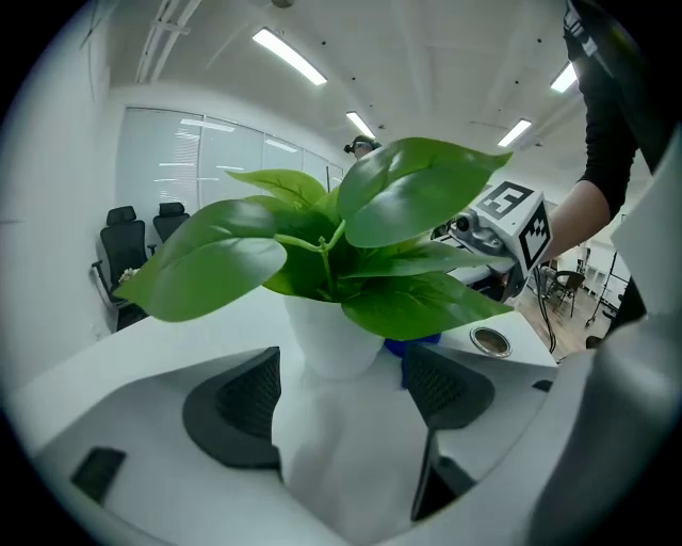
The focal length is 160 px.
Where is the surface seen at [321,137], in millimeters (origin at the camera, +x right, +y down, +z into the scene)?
(-554, -3306, 3269)

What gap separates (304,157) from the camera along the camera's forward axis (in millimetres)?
3065

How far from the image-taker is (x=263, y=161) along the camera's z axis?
2295 millimetres

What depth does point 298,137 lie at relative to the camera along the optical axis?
2754mm

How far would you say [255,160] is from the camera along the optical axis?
7.069ft

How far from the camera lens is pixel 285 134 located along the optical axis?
2.454m

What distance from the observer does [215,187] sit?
5.780 feet

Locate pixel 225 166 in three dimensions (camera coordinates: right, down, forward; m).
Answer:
(-1.718, -1.512, 1.776)

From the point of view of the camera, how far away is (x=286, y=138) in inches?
98.44

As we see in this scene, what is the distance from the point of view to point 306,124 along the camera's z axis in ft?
9.019

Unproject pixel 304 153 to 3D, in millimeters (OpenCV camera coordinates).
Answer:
(-872, -2606, 3030)

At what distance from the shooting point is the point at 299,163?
3.024 metres
